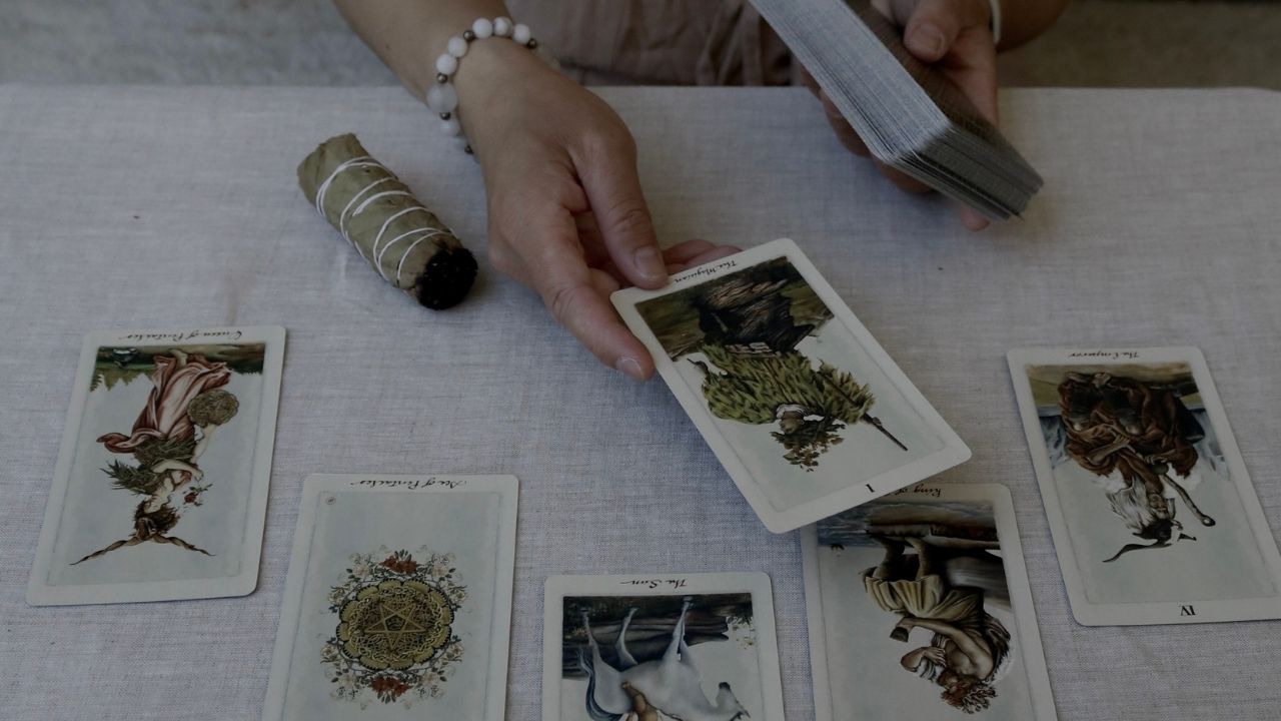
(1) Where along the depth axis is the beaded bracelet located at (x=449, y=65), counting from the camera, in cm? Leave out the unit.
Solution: 56.6
